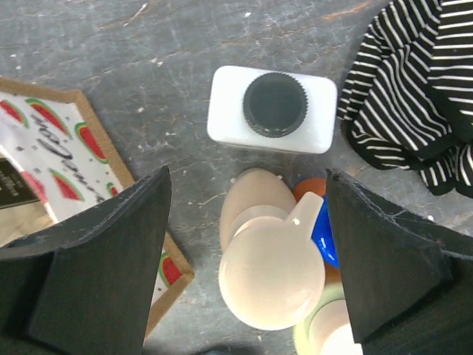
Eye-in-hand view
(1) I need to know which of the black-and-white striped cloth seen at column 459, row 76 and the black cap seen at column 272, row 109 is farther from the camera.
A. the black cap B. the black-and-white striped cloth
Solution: B
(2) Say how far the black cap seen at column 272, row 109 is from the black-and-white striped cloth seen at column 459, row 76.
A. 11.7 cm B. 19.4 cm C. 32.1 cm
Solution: B
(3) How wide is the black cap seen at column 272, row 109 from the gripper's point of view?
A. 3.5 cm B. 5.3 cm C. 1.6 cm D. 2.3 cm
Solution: A
